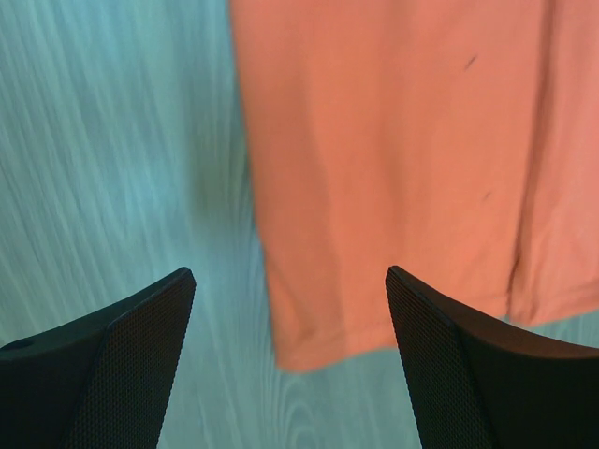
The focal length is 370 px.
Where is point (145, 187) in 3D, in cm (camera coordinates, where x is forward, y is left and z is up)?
(19.2, 8.1, 2.1)

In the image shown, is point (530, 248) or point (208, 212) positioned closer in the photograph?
point (208, 212)

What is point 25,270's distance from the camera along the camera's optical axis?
0.639 feet

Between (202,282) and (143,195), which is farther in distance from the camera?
(202,282)

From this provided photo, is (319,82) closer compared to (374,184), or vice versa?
(319,82)

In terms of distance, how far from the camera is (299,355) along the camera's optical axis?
24.2cm

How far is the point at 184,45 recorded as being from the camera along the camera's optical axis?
17.5 cm

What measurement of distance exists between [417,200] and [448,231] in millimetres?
31

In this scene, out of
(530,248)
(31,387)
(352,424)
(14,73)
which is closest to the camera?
(31,387)

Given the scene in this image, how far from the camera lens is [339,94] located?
0.193 meters

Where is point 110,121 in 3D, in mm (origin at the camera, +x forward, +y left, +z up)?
(179, 93, 52)

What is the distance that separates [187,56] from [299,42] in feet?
0.179

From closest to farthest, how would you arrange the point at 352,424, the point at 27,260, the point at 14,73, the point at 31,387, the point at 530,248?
the point at 31,387 → the point at 14,73 → the point at 27,260 → the point at 530,248 → the point at 352,424

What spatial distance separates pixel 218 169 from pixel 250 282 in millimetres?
69

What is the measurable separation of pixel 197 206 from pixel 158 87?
6.2 cm

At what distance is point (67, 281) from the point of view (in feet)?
0.658

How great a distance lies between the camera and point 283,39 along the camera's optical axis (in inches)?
7.08

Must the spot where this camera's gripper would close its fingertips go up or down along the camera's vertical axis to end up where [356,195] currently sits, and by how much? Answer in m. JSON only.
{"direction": "up", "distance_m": 0.038}

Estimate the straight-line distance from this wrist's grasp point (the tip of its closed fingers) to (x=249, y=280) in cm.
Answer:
7.6

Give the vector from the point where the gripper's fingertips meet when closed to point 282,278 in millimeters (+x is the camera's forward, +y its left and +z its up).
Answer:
(68, 6, -11)

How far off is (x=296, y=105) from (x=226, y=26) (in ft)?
0.162

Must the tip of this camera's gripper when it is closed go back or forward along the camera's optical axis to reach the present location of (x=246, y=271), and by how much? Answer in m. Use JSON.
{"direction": "forward", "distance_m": 0.068}

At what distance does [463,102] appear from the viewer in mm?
206

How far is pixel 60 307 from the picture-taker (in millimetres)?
204

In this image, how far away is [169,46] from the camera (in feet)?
0.571

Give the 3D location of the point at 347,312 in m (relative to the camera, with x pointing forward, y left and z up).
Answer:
(0.237, -0.030, -0.055)
